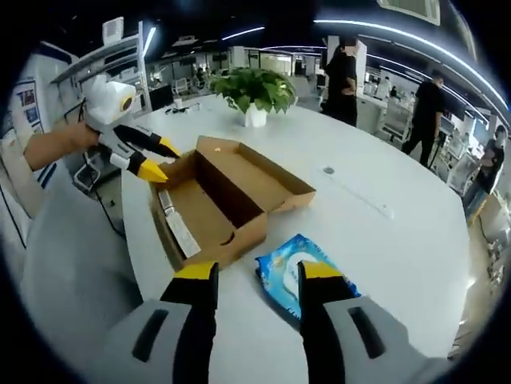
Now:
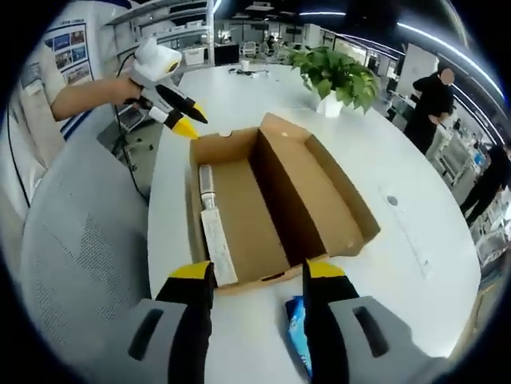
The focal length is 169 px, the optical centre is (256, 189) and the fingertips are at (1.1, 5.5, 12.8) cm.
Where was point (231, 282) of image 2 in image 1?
[196, 252]
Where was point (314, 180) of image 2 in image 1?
[248, 174]
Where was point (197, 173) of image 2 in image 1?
[158, 197]
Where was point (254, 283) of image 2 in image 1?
[214, 249]
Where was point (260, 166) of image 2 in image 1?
[206, 180]
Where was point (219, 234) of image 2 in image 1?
[182, 227]
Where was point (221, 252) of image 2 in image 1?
[186, 238]
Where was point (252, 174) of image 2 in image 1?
[200, 188]
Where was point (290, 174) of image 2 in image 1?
[228, 176]
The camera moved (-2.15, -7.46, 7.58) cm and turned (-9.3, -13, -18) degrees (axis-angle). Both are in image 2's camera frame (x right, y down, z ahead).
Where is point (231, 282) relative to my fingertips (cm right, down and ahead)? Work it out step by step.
Same point in image 1: (196, 252)
Lens distortion: too large to triangulate
Depth ≈ 18.3 cm
Right of the camera ≈ -3.1 cm
Down from the camera ≈ 11.5 cm
Offset = (right, down, depth) − fingertips = (-3.1, 11.5, 18.3) − (1.1, 5.5, 12.8) = (-4.2, 6.0, 5.5) cm
Is that point where the fingertips would close? no
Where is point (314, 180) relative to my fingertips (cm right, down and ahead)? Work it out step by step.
Same point in image 1: (248, 174)
Lens distortion: small
With the camera's turn undone = (248, 174) rotated by (9.3, 13, 18) degrees = (296, 150)
Shift in y = 150 − 180 = -30 px
Pixels from centre = 150 − 189 = -39 px
Depth = (focal length × move down − pixels from centre × move ahead) / shift = (169 × (-7.46) − (-39) × 7.58) / (-30) = (-1260.74 − (-295.62)) / (-30) = -965.12 / (-30) = 32.2 cm
Right of the camera ≈ 11.5 cm
Down from the camera ≈ -1.8 cm
Offset = (right, down, depth) − fingertips = (11.5, -1.8, 32.2) − (1.1, 5.5, 12.8) = (10.4, -7.3, 19.4) cm
Is that point where the fingertips would close? no
